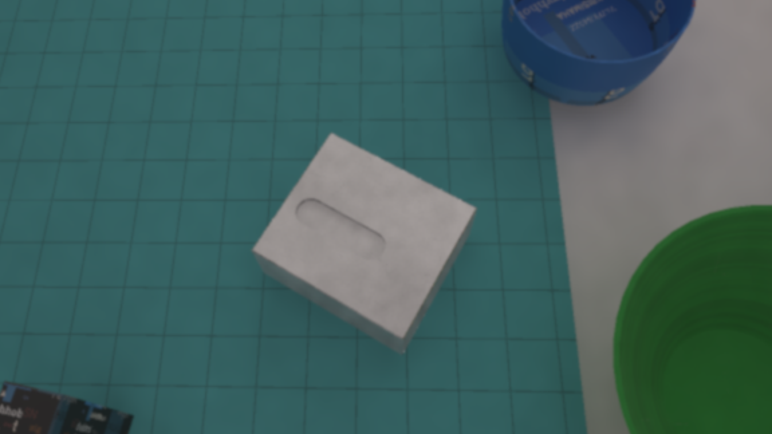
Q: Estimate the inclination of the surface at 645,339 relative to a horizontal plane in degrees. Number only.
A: 59
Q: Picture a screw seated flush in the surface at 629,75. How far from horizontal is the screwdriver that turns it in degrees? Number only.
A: 3
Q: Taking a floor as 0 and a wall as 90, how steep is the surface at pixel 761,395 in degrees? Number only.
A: 0
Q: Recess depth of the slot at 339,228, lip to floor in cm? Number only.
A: 0.3
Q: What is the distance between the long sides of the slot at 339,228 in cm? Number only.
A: 1.3
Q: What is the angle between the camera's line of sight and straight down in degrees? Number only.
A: 20
